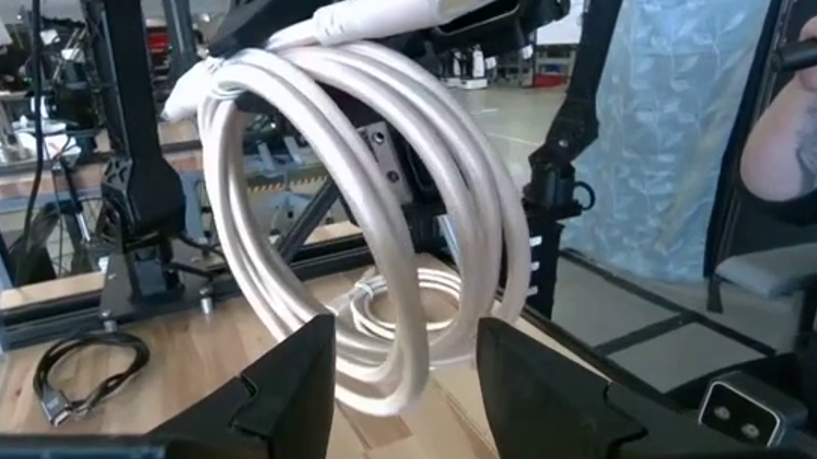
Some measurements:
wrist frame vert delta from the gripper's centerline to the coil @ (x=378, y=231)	up by 2 cm
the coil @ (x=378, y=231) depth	12 cm
